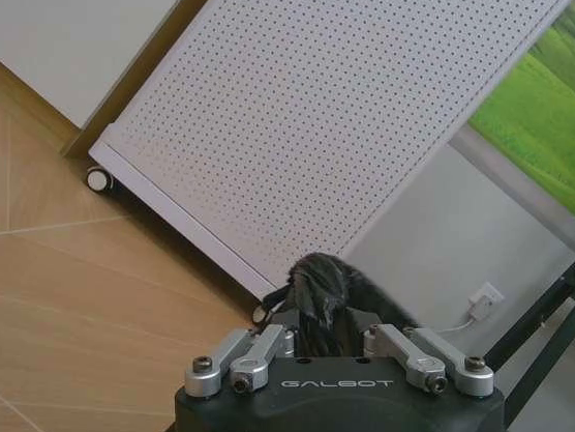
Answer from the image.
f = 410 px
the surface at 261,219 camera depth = 33.3 inches
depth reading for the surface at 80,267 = 24.3 inches
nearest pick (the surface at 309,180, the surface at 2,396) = The surface at 2,396
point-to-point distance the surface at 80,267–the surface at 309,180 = 17.3 inches
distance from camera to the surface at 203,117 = 33.3 inches
